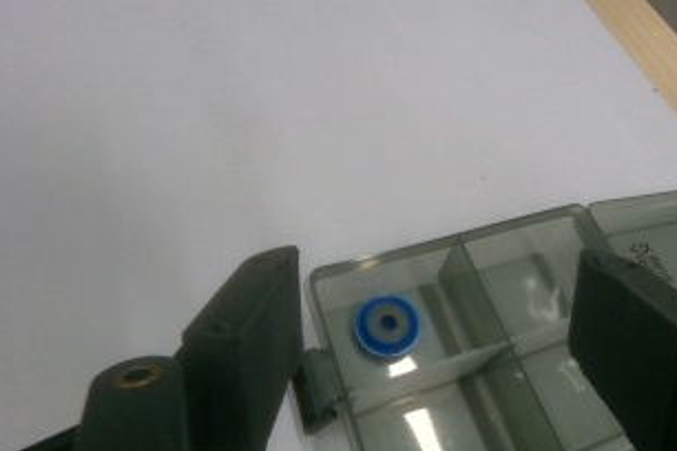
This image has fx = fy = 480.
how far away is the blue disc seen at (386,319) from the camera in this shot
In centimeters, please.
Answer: 21.6 centimeters
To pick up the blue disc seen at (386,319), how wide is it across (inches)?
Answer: 1.1 inches
